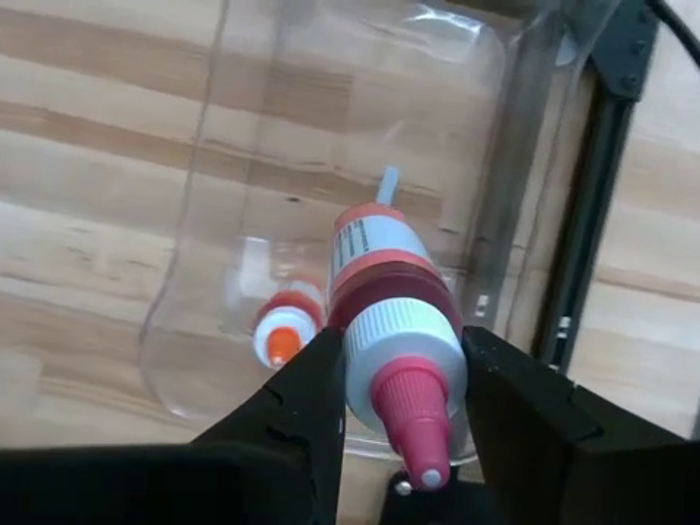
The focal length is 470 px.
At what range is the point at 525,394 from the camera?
0.232 feet

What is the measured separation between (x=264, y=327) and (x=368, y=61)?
0.601 feet

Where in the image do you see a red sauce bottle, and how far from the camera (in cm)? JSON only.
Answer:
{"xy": [379, 298], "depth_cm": 10.6}

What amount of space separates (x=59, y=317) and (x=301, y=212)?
170 mm

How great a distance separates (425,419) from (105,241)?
0.281m

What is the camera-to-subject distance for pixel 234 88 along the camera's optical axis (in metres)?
0.295

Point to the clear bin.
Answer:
[219, 219]

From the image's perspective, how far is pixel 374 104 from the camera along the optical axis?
0.300m

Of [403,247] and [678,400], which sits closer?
[403,247]

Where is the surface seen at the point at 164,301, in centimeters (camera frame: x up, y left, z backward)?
(-2.5, 11.9, -30.8)

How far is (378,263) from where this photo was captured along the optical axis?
11.8 cm

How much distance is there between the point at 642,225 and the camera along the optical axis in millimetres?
313

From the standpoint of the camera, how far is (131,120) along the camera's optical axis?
296 millimetres

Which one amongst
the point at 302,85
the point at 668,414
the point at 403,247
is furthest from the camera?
the point at 668,414

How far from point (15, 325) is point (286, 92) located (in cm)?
22.9

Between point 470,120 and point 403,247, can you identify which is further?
point 470,120

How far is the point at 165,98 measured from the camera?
0.295 metres

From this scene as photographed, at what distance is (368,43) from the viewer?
29.5cm

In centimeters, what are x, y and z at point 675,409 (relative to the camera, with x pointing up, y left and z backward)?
(-10.5, -23.3, -32.6)
